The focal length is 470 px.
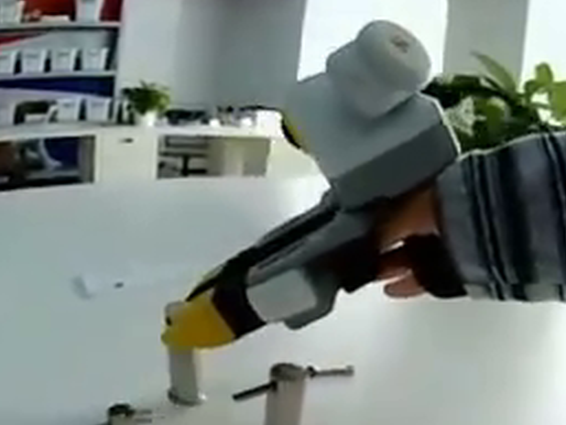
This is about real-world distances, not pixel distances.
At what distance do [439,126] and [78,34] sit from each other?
5.62m

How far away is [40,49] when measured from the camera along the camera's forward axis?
4.59m

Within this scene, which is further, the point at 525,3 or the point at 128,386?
the point at 525,3

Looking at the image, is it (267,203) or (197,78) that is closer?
(267,203)

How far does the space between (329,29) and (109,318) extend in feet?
14.28

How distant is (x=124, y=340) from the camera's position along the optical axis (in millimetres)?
354

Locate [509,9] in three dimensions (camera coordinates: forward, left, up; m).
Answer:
(2.451, -1.370, 1.314)

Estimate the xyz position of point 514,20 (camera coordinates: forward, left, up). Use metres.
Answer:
(2.437, -1.382, 1.234)

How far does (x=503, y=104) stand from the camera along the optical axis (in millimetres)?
797

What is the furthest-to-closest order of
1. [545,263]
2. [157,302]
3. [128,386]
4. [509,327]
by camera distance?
[509,327], [157,302], [128,386], [545,263]

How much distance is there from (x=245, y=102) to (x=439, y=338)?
17.549ft

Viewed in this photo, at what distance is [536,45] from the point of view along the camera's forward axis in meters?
2.45

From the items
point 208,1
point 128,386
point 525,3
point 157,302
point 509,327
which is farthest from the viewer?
point 208,1

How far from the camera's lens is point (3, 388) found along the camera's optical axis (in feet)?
0.87

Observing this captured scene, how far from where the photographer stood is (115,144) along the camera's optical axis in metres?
2.85

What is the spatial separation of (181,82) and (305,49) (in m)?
1.74

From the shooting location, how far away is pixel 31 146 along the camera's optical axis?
421.0 centimetres

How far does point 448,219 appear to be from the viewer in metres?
0.20

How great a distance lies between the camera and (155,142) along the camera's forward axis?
298.5cm

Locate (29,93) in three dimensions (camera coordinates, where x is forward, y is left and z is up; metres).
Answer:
(4.609, 2.776, 1.473)

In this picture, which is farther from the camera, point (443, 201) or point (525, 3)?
point (525, 3)

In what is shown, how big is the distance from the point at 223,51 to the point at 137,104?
2802 millimetres

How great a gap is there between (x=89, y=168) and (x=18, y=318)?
2924 millimetres
